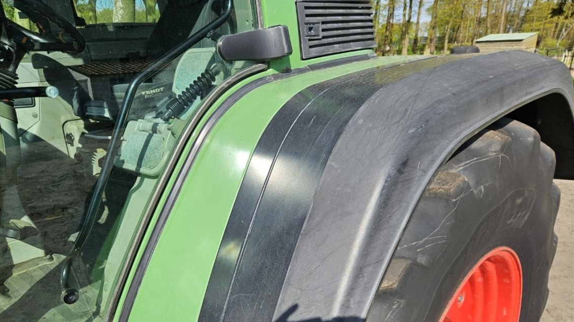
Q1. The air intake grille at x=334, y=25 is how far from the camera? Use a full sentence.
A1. The air intake grille at x=334, y=25 has a depth from the camera of 2.09 m.

